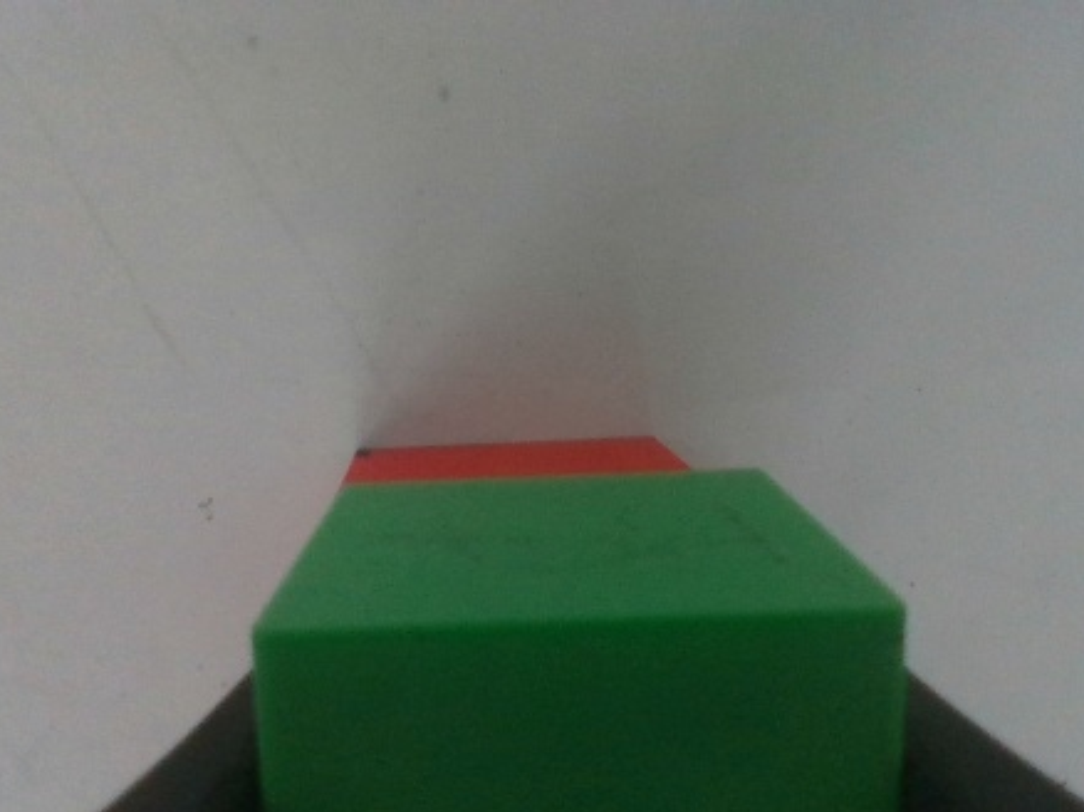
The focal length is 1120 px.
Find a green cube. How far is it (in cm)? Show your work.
Position in the image: (585, 677)
Edge pixels: (256, 680), (904, 680)
Apparent span = 904 - 256 = 648 px
Real span ≈ 5.5 cm
Depth = focal length × real span / apparent span = 1120 × 5.5 / 648 = 9.5 cm
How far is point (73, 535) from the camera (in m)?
0.178
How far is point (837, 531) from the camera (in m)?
0.186
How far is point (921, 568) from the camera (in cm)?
18.8
